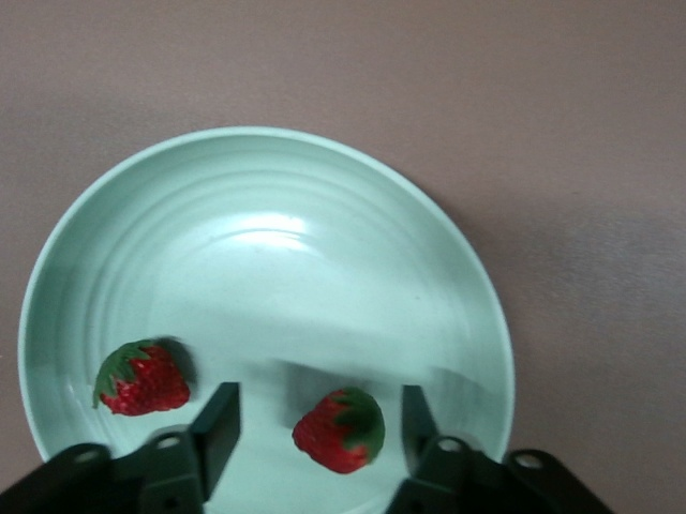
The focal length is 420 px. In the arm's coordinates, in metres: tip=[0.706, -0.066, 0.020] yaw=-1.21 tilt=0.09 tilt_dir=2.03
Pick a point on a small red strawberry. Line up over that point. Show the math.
Small red strawberry: at (341, 433)
Where the gripper would land: (320, 418)
Gap right in the picture: about 0.010 m
Gap up in the picture: about -0.002 m
Picture right, in the arm's axes = (cos(yaw), sin(yaw)) = (cos(-1.21), sin(-1.21)) = (0.353, -0.936)
Picture up, in the arm's axes = (-sin(yaw), cos(yaw)) = (0.936, 0.353)
Move = gap right * picture right + gap up * picture up = 0.010 * (0.353, -0.936) + (-0.002) * (0.936, 0.353) = (0.002, -0.010) m
Target = tip + move = (0.706, -0.066) + (0.002, -0.010) = (0.708, -0.076) m
Length of the move = sqrt(0.002^2 + (-0.010)^2) = 0.010 m
Lined up already (within 0.02 m)? 0.010 < 0.02, so yes
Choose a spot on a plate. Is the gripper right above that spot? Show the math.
Plate: at (306, 275)
Where the gripper would land: (320, 418)
Gap right in the picture: about -0.007 m
Gap up in the picture: about 0.055 m
Picture right, in the arm's axes = (cos(yaw), sin(yaw)) = (cos(-1.21), sin(-1.21)) = (0.353, -0.936)
Picture up, in the arm's axes = (-sin(yaw), cos(yaw)) = (0.936, 0.353)
Move = gap right * picture right + gap up * picture up = -0.007 * (0.353, -0.936) + 0.055 * (0.936, 0.353) = (0.049, 0.026) m
Target = tip + move = (0.706, -0.066) + (0.049, 0.026) = (0.755, -0.040) m
Length of the move = sqrt(0.049^2 + 0.026^2) = 0.055 m
Lined up (within 0.02 m)? 0.055 >= 0.02, so no
